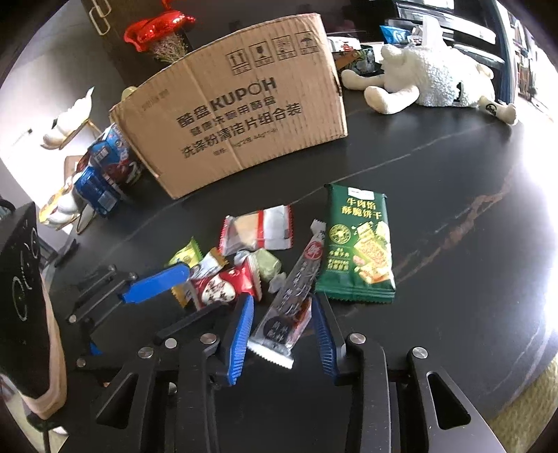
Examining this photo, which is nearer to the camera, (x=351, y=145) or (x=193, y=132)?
(x=193, y=132)

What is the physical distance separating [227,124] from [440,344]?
25.8cm

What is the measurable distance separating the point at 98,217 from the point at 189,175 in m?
0.35

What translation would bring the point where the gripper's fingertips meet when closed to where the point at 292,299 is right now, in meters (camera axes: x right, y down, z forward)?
(0.005, 0.001, 0.002)

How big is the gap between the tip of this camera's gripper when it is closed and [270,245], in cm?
5.5

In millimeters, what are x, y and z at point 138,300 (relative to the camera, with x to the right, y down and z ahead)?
(-108, 46, 131)

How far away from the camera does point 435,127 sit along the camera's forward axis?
0.20 metres

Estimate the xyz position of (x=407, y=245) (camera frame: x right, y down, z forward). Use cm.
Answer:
(9.3, 0.5, 14.0)

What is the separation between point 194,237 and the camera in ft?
0.69

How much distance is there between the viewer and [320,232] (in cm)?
15.3

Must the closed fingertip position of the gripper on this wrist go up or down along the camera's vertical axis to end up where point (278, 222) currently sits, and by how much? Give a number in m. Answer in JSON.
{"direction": "up", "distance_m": 0.052}

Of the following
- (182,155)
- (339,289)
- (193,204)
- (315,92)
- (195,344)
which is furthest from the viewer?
(193,204)

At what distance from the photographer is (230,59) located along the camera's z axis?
0.446ft

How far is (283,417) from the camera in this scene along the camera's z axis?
0.10 metres

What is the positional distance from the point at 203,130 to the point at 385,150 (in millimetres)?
194

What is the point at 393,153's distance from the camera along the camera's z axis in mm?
195

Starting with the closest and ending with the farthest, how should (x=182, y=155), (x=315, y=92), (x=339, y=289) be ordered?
1. (x=339, y=289)
2. (x=315, y=92)
3. (x=182, y=155)

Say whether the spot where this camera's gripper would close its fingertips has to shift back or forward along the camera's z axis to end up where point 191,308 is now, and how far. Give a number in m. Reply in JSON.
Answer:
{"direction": "forward", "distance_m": 0.036}

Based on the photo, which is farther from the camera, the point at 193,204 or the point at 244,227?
the point at 193,204

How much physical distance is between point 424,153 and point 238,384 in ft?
0.91

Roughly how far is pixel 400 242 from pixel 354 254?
4.6 cm

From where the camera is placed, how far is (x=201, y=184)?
24.4cm

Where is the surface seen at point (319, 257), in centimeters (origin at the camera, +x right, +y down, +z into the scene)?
(2.5, 1.2, 14.0)

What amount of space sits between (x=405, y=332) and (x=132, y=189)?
1.605 ft

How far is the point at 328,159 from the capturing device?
21.6cm

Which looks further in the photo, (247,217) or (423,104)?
(423,104)

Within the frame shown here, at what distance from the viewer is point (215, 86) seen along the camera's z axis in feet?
0.51
